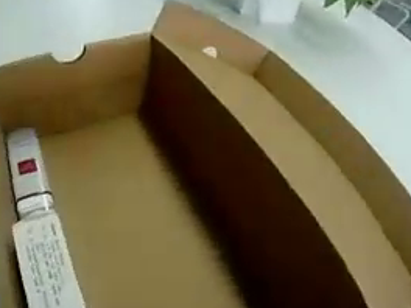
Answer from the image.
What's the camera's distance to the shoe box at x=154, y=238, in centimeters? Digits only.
23.1
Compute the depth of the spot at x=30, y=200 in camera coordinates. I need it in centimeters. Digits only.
20.4
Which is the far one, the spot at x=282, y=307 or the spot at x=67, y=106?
spot at x=67, y=106
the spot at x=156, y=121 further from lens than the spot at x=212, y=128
yes
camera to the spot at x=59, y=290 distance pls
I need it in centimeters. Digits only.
13.4
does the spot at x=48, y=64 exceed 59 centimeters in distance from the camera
no
